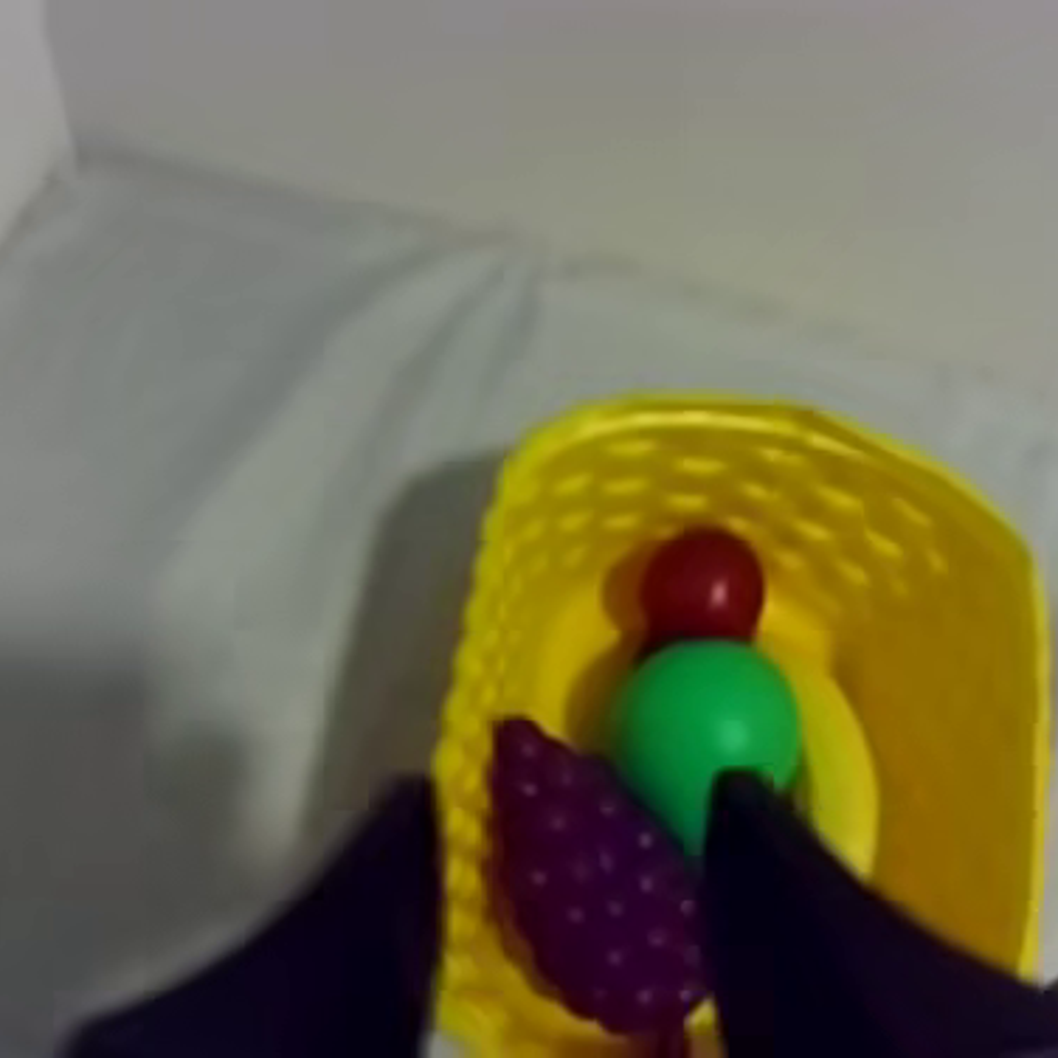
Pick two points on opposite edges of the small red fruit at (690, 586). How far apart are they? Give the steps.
Physical size ≈ 5.2 cm
Edges: (636, 593), (765, 578)
Size in pixels = √((765 - 636)² + (593 - 578)²) = 130 px
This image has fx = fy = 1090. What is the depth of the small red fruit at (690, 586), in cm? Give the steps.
Distance = focal length × physical size / size in pixels = 1090 × 5.2 / 130 = 43.6 cm
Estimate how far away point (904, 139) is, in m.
0.451
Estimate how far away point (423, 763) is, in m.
0.429
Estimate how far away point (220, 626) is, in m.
0.446
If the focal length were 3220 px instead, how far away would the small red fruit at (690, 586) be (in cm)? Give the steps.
Distance = focal length × physical size / size in pixels = 3220 × 5.2 / 130 = 128.8 cm
